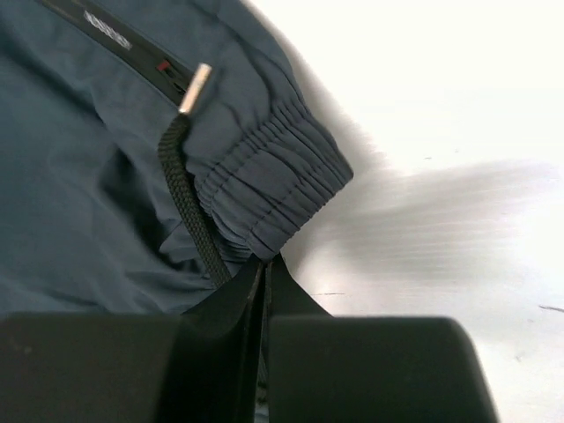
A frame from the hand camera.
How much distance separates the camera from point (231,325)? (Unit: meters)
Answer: That's 0.069 meters.
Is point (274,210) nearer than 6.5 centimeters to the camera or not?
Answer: nope
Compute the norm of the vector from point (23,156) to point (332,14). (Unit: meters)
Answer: The distance is about 0.192 meters.
